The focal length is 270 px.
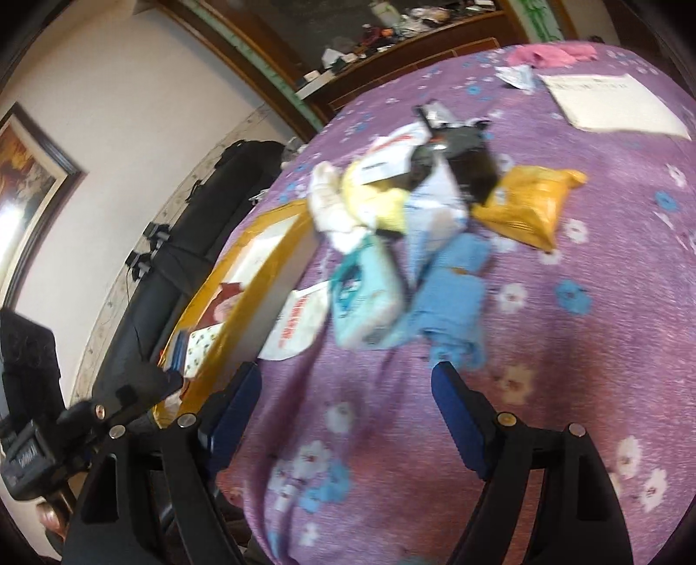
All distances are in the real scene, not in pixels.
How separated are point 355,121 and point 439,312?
568mm

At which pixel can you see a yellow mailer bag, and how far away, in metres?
(526, 204), 0.126 metres

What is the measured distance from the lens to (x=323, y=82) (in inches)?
44.04

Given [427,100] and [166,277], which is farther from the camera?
[166,277]

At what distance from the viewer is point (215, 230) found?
1233mm

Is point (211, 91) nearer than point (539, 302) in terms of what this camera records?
No

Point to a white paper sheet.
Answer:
[608,105]

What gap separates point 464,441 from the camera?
72mm

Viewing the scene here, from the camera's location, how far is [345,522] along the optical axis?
0.352 feet

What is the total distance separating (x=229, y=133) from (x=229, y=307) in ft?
5.70

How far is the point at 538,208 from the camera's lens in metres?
0.12

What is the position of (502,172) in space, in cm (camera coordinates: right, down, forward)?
(13.3, -10.2, 18.3)

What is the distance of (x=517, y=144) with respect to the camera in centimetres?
18.6

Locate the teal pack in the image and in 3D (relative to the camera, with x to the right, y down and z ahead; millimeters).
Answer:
(369, 290), at (14, -2, 169)

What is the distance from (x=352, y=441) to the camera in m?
0.14

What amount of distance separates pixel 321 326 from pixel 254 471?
0.431ft

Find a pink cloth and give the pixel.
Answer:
(551, 54)

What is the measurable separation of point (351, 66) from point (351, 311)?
140.5 cm

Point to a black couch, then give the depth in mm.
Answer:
[196,244], 1180 mm

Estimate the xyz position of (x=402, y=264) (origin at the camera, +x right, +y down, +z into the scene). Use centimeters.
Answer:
(4.3, -2.2, 20.2)

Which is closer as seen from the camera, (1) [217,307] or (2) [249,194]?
(1) [217,307]

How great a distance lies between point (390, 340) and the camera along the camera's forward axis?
162 mm
